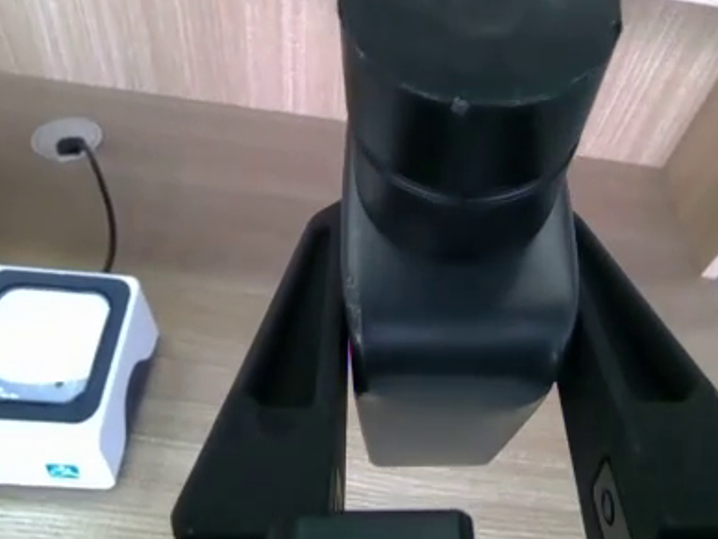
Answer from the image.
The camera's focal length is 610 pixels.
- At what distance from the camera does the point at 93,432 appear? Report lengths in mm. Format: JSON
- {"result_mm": 331}
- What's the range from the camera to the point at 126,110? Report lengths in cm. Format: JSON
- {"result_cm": 59}
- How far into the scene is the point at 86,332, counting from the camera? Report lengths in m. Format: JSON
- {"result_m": 0.36}
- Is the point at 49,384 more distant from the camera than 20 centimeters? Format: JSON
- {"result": true}
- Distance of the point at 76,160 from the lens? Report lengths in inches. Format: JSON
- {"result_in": 21}
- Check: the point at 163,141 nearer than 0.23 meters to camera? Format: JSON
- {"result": false}
